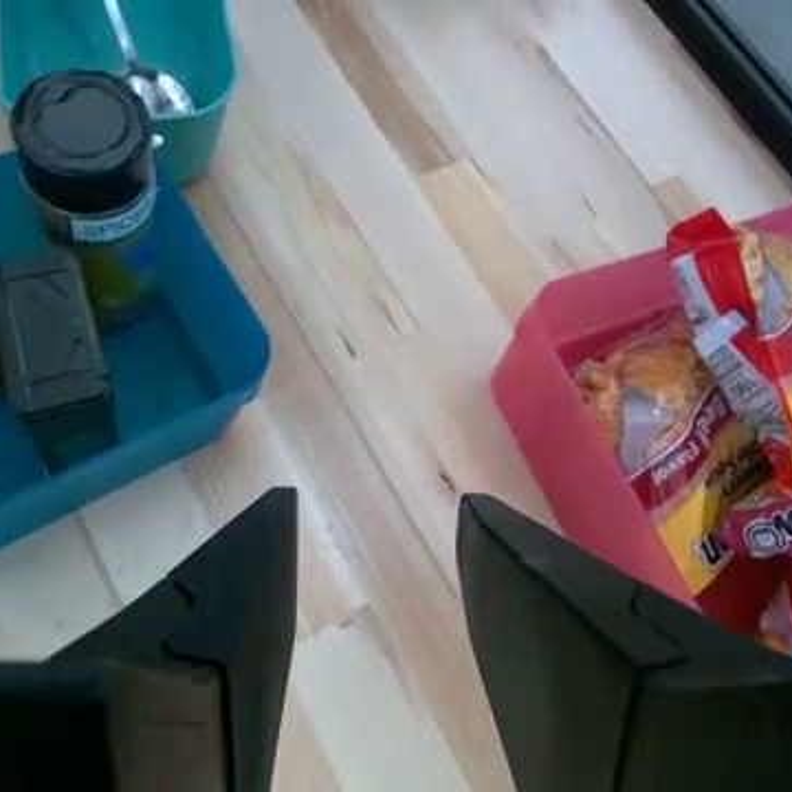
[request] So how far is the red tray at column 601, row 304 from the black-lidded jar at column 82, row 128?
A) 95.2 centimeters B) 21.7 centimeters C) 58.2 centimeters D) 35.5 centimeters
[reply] B
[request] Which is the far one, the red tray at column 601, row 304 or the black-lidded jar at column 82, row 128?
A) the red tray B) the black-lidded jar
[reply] A
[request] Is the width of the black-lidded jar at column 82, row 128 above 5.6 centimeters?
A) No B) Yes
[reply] A
